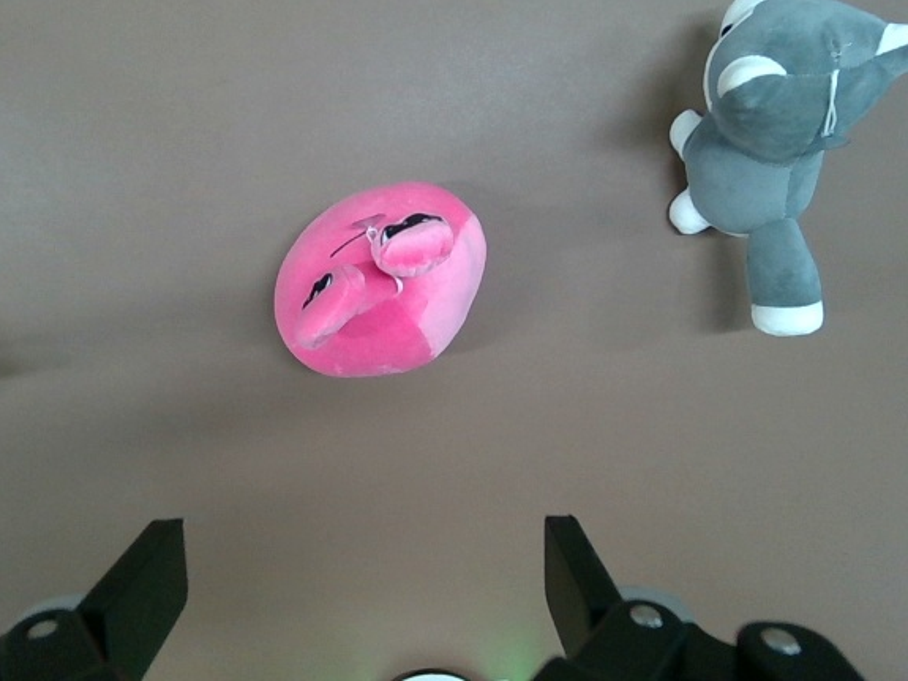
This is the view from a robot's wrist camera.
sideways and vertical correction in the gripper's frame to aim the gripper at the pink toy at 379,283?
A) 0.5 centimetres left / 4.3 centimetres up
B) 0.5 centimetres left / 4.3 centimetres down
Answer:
A) 0.5 centimetres left / 4.3 centimetres up
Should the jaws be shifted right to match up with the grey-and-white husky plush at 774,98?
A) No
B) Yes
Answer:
B) Yes
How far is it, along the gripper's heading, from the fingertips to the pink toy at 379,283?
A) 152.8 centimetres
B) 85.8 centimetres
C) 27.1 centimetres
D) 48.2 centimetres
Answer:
C) 27.1 centimetres
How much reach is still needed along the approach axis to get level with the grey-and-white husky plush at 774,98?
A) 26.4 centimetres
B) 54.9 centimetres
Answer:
A) 26.4 centimetres
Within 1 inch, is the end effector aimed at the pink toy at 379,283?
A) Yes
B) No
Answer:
B) No
